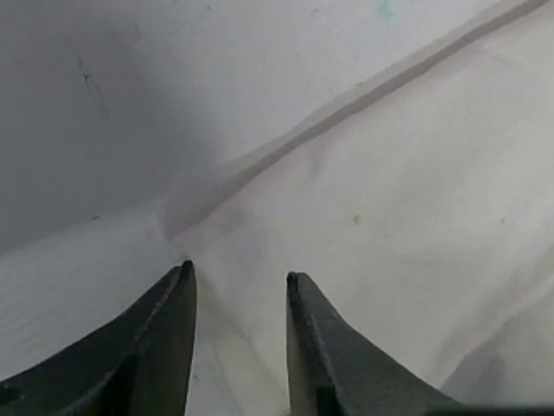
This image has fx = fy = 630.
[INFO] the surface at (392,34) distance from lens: 183 millimetres.
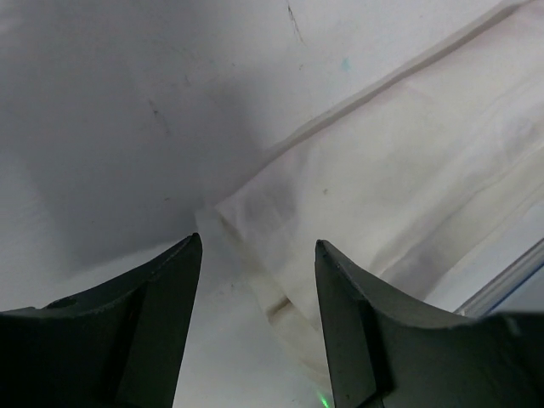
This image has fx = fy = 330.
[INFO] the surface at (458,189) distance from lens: 238 millimetres.
